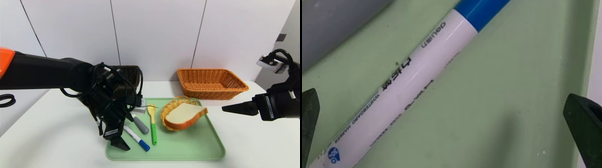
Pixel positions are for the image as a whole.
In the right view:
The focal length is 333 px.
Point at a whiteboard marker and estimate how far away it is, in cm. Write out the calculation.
Location: (420, 68)
Endpoints: (408, 56), (433, 80)
Size in pixels = √((433 - 408)² + (80 - 56)²) = 35 px
Physical size ≈ 1.5 cm
Distance = focal length · physical size / size in pixels = 333 · 1.5 / 35 = 14.3 cm
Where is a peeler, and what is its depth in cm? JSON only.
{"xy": [316, 28], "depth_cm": 13.8}
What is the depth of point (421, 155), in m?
0.170
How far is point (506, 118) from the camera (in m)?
0.165
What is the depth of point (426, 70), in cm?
14.5
